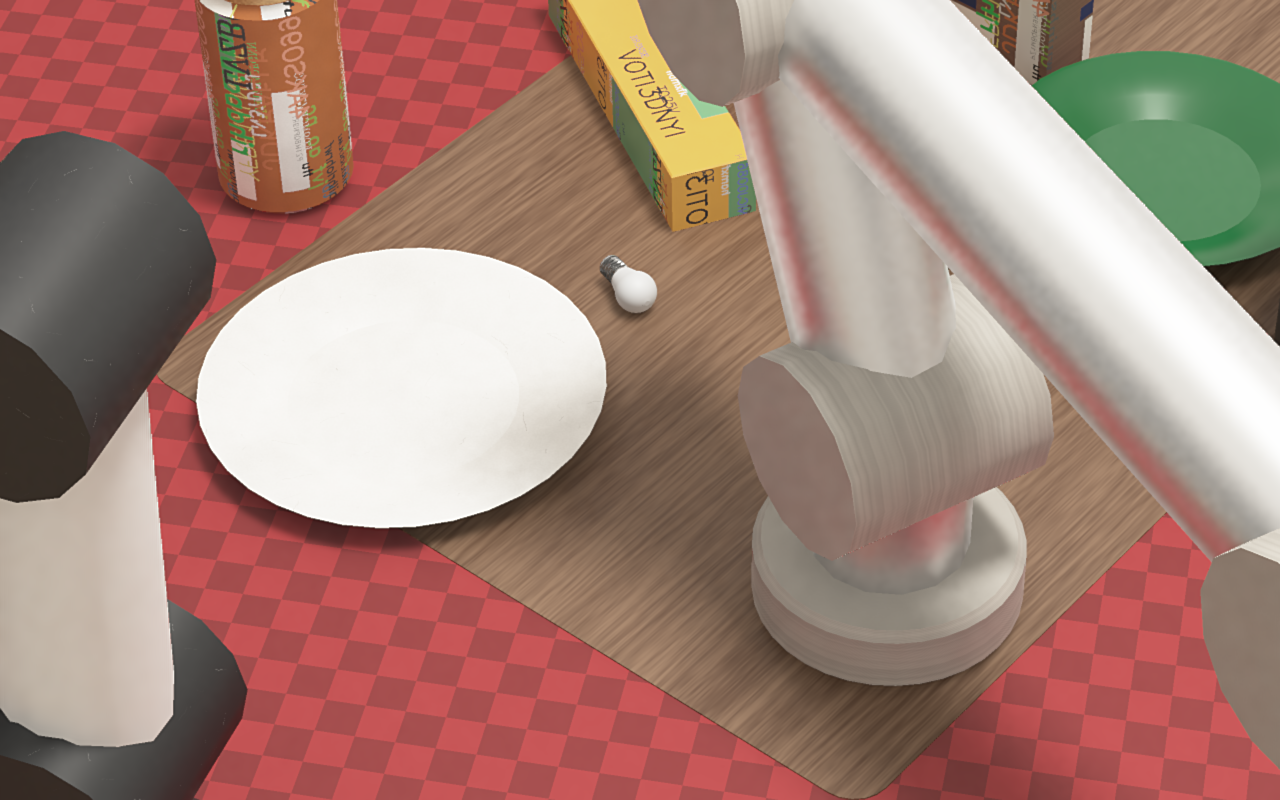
Q: Camera distance of the plate at (401,387)? Roughly is fine.
A: approx. 1.6 metres
Q: Along the viewing direction, how far away is the surface at (331,272)? Roughly is fine.
A: approx. 1.7 metres
Q: Given 3 metres, is the surface at (1047,257) nearer the camera than that? (yes/no)
A: yes
Q: Estimate, in the real 3D scene, the distance from the surface at (178,485) to the surface at (959,0). Roughly is fine.
A: approx. 0.5 metres
Q: How far is the bulb at (629,285) from where the picture was taken? Roughly is fine.
A: approx. 1.7 metres
Q: does the surface at (207,794) sit further than 4 metres away from the lens
(yes/no)
A: no
Q: Camera-to-surface at (1229,634) range? Roughly is fine.
A: approx. 1.2 metres
